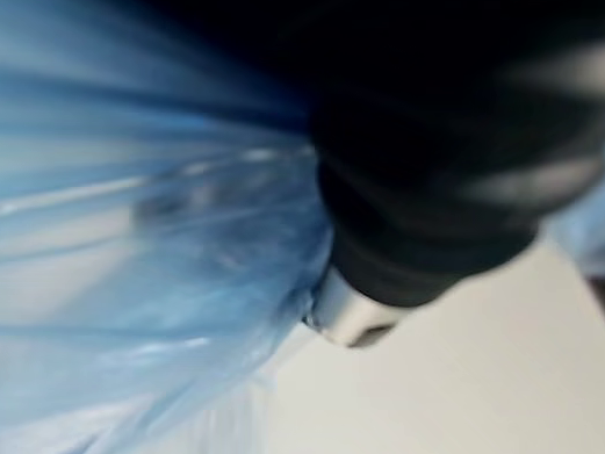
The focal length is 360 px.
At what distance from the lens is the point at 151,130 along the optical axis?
136 mm

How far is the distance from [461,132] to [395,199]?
0.044ft

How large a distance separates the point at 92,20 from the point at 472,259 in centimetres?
12.8

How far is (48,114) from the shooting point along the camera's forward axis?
0.460 feet

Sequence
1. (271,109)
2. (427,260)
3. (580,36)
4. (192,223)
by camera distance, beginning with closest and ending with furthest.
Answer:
1. (580,36)
2. (427,260)
3. (271,109)
4. (192,223)

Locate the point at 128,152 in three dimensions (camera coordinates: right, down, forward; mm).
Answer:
(-69, -29, 144)

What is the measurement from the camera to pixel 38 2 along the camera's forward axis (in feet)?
0.38

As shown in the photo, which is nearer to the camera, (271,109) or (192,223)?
(271,109)

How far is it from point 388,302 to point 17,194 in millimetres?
155

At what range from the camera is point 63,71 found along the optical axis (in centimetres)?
13.1

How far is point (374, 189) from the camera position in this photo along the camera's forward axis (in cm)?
5.9

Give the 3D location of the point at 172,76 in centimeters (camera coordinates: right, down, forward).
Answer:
(-4.0, -4.6, 11.6)

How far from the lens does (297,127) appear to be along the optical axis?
0.12 metres

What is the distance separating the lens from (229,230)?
13.8 centimetres

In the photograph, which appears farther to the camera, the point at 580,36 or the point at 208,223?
the point at 208,223

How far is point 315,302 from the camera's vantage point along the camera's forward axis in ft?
0.36

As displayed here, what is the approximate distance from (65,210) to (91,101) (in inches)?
1.80

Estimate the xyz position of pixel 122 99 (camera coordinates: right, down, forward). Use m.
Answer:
(-0.064, -0.045, 0.132)

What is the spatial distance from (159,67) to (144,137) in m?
0.03

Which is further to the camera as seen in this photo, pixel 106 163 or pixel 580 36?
pixel 106 163

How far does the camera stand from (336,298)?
9.1 cm

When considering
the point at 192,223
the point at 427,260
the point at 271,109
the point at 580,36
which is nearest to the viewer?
the point at 580,36

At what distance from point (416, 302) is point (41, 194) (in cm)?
15.3
